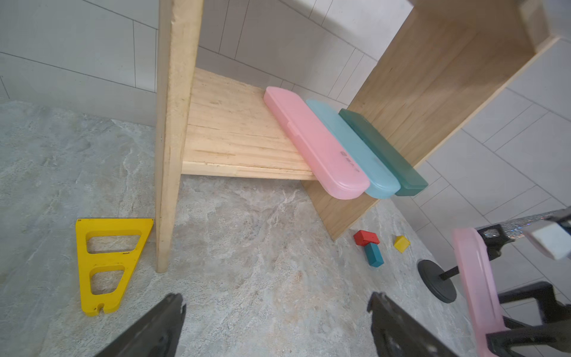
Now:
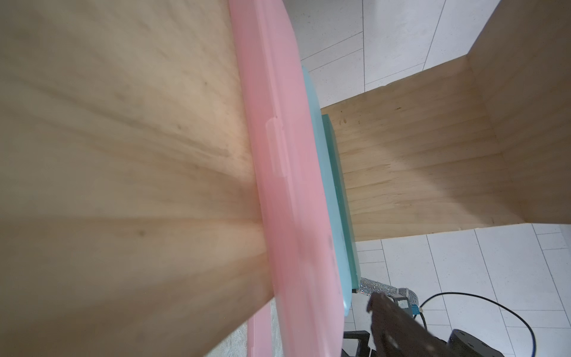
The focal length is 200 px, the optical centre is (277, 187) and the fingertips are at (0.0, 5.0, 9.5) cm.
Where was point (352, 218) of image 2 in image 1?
[401, 153]
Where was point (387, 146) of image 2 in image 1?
[397, 94]
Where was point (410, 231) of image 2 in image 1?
[447, 131]
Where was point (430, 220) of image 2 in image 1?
[457, 112]
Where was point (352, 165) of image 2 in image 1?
[382, 122]
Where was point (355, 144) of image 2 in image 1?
[377, 110]
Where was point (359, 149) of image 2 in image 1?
[381, 110]
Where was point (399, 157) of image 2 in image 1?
[409, 94]
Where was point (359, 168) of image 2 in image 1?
[388, 121]
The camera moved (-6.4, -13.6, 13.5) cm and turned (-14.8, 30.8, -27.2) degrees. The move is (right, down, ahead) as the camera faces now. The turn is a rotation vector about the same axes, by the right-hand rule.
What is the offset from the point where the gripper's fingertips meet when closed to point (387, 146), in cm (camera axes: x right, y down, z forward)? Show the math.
Same point in image 1: (397, 94)
Lens distortion: small, but non-square pixels can throw off triangulation
Estimated depth ≈ 28.0 cm
Right of the camera ≈ 15.5 cm
Down from the camera ≈ -5.4 cm
Offset = (right, down, depth) - fingertips = (15.5, -5.4, 28.0) - (0.0, 5.0, 9.5) = (15.5, -10.4, 18.5) cm
Is that point where the fingertips would close? no
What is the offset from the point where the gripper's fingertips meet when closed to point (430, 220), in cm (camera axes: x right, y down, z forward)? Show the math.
Same point in image 1: (457, 112)
Lens distortion: small, but non-square pixels can throw off triangulation
Estimated depth ≈ 24.8 cm
Right of the camera ≈ 19.0 cm
Down from the camera ≈ 3.7 cm
Offset = (right, down, depth) - fingertips = (19.0, 3.7, 24.8) - (0.0, 5.0, 9.5) = (19.0, -1.3, 15.3) cm
Is that point where the fingertips would close? no
